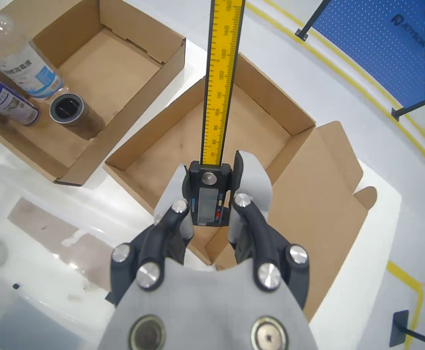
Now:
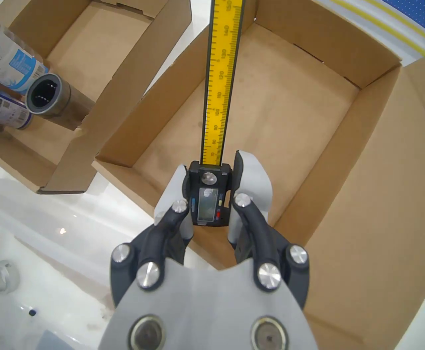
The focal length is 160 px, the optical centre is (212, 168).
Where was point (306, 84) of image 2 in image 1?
[257, 128]
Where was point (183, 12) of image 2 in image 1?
[179, 63]
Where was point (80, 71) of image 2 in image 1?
[88, 87]
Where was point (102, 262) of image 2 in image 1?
[90, 243]
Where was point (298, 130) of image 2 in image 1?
hidden
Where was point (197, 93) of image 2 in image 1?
[181, 122]
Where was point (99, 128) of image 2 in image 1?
[106, 139]
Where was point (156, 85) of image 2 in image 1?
[155, 118]
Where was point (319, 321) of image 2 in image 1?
hidden
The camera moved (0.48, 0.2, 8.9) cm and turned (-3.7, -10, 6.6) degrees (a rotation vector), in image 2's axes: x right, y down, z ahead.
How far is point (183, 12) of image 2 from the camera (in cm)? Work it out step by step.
In image 1: (179, 63)
Lens distortion: too large to triangulate
Depth by eye ≈ 21.8 cm
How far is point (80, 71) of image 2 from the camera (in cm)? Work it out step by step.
In image 1: (88, 87)
Lens distortion: too large to triangulate
Depth by eye ≈ 23.7 cm
